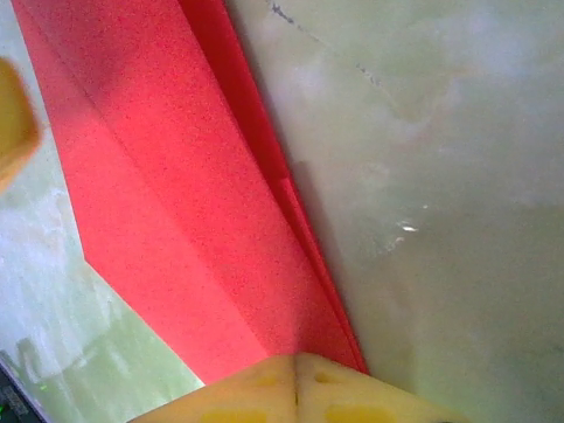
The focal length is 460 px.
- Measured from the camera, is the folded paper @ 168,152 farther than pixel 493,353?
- yes
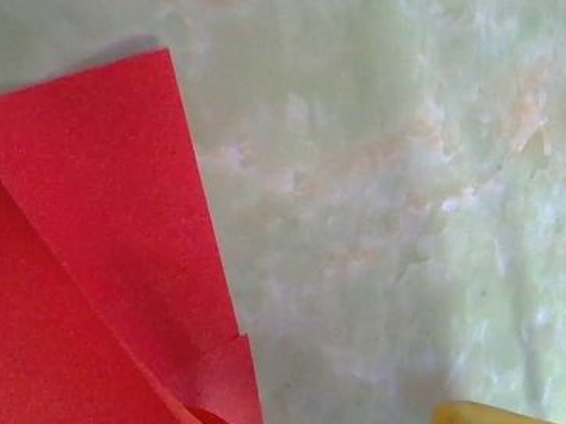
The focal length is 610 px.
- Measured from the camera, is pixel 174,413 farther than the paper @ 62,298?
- yes
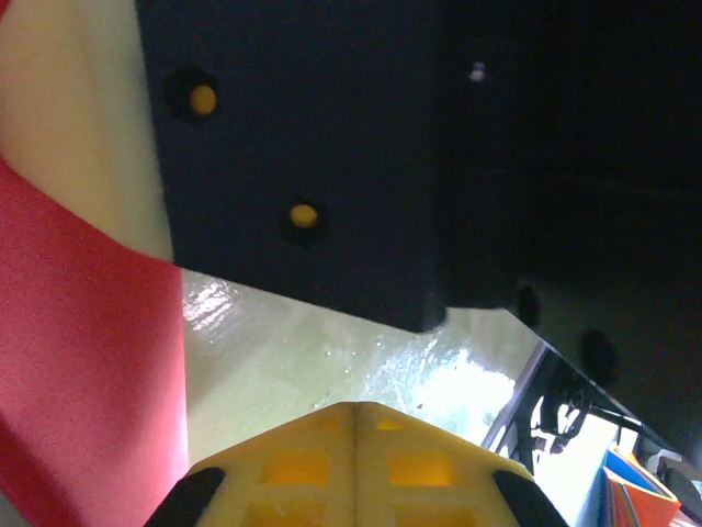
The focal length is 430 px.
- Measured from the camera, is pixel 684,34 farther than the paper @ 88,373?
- no
